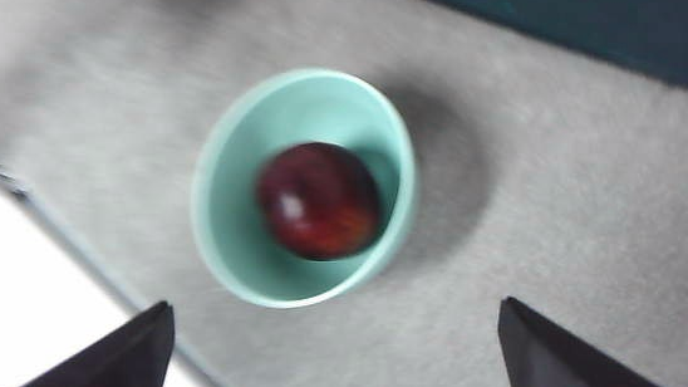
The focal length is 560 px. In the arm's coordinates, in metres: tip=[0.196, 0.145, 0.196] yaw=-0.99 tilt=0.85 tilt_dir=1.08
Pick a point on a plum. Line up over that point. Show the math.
Plum: pixel (317, 190)
Where the gripper would land: (511, 358)
Error right in the picture ≈ -0.068 m
Error up in the picture ≈ 0.072 m
Picture right, in the arm's axes = (cos(yaw), sin(yaw)) = (cos(-0.99), sin(-0.99)) = (0.549, -0.836)
Picture up, in the arm's axes = (-sin(yaw), cos(yaw)) = (0.836, 0.549)
Move = error right × picture right + error up × picture up = -0.068 × (0.549, -0.836) + 0.072 × (0.836, 0.549) = (0.023, 0.096) m
Goal = tip + move = (0.196, 0.145) + (0.023, 0.096) = (0.219, 0.241) m
Distance to move = √(0.023² + 0.096²) = 0.099 m
Lined up before moving (within 0.02 m)? 0.099 ≥ 0.02, so no
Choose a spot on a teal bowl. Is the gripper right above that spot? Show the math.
Teal bowl: pixel (314, 104)
Where the gripper would land: (511, 358)
Error right in the picture ≈ -0.078 m
Error up in the picture ≈ 0.124 m
Picture right, in the arm's axes = (cos(yaw), sin(yaw)) = (cos(-0.99), sin(-0.99)) = (0.549, -0.836)
Picture up, in the arm's axes = (-sin(yaw), cos(yaw)) = (0.836, 0.549)
Move = error right × picture right + error up × picture up = -0.078 × (0.549, -0.836) + 0.124 × (0.836, 0.549) = (0.061, 0.133) m
Goal = tip + move = (0.196, 0.145) + (0.061, 0.133) = (0.257, 0.278) m
Distance to move = √(0.061² + 0.133²) = 0.146 m
Lined up (within 0.02 m)? 0.146 ≥ 0.02, so no
